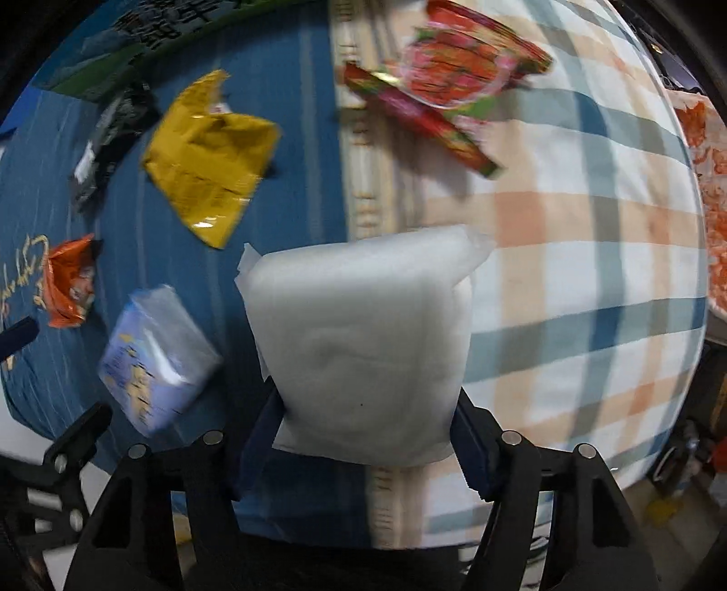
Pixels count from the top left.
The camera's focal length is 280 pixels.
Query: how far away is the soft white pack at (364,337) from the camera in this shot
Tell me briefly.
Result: 0.091 m, roughly.
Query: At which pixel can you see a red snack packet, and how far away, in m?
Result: (450,87), 0.110 m
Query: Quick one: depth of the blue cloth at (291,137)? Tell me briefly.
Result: It's 0.163 m away.
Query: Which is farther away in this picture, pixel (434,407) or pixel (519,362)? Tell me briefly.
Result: Farther: pixel (519,362)
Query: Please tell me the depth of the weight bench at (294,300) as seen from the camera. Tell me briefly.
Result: I can't tell, because I don't see any weight bench.
